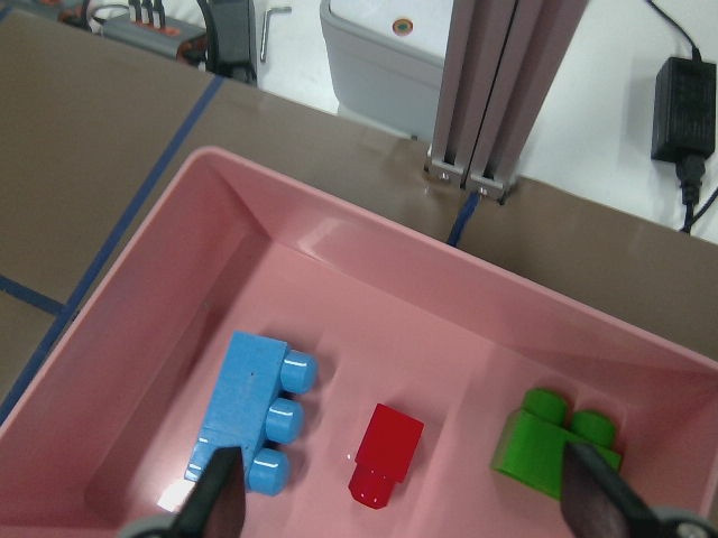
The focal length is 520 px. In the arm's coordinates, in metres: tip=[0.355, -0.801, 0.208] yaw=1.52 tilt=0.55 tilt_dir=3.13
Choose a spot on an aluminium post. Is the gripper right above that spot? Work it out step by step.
Aluminium post: at (505, 91)
Where the gripper would land: (392, 482)
Gap right in the image ≈ 0.072 m
Gap up in the image ≈ 0.200 m
Image right, in the arm's axes = (cos(yaw), sin(yaw)) = (cos(1.52), sin(1.52)) = (0.051, 0.999)
Image up, in the arm's axes = (-sin(yaw), cos(yaw)) = (-0.999, 0.051)
Move = gap right × image right + gap up × image up = 0.072 × (0.051, 0.999) + 0.200 × (-0.999, 0.051) = (-0.196, 0.082) m
Target = tip + move = (0.355, -0.801) + (-0.196, 0.082) = (0.159, -0.719) m
Distance to move = √((-0.196)² + 0.082²) = 0.212 m
Lined up (within 0.02 m)? 0.212 ≥ 0.02, so no
